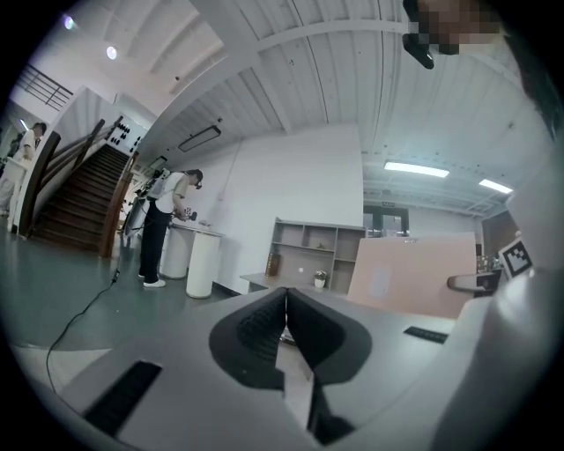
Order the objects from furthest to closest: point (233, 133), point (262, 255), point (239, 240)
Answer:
point (233, 133) > point (239, 240) > point (262, 255)

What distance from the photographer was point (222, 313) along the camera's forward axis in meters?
0.064

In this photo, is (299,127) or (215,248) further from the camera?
(299,127)

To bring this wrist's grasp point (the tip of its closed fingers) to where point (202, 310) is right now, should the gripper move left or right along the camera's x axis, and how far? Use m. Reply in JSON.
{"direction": "left", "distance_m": 0.057}

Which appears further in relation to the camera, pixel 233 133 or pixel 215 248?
pixel 233 133

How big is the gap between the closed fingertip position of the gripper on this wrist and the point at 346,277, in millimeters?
1230

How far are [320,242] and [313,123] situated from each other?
178.5cm

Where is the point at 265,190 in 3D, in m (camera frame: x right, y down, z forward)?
(-0.249, -0.452, 1.697)

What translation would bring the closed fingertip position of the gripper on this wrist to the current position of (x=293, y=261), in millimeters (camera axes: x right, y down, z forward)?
(84, 313, 1211)

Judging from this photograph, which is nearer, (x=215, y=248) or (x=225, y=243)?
(x=215, y=248)

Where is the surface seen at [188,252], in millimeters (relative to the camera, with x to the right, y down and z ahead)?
(-1445, 408, 1718)

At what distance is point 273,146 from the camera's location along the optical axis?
1876 millimetres

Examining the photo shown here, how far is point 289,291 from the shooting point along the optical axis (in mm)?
101

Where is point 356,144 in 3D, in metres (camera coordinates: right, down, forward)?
(0.900, -1.012, 1.407)

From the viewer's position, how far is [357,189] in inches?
50.49

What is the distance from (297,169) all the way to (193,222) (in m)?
1.988

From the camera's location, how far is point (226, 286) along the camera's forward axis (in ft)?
5.086

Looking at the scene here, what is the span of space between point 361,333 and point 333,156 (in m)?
1.780

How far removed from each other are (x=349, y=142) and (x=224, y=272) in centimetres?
235.7

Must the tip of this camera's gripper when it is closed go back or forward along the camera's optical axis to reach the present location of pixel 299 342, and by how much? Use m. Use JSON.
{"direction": "back", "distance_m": 0.026}

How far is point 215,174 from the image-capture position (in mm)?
2238

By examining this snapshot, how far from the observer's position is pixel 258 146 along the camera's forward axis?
2001 mm

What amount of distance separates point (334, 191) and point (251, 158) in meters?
1.415

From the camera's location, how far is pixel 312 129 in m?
1.703

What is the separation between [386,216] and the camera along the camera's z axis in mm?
3280

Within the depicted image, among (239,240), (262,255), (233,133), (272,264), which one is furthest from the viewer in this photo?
(233,133)

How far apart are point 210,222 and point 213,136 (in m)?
1.402
